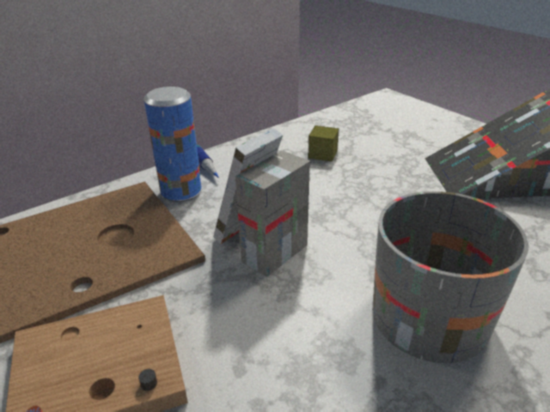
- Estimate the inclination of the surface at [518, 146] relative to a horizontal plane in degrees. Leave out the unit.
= 33
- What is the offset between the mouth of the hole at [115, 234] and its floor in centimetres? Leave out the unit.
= 0.6
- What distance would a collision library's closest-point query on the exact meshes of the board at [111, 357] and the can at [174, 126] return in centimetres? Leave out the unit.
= 17.8
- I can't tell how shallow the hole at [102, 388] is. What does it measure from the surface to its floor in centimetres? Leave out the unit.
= 1.3
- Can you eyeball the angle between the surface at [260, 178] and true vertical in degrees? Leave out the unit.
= 90
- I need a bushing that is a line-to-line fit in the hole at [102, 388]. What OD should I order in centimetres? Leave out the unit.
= 1.9
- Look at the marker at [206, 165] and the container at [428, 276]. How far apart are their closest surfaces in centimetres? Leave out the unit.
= 27.0
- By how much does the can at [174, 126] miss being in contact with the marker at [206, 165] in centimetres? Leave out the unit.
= 2.2
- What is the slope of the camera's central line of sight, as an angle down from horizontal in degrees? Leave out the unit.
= 34
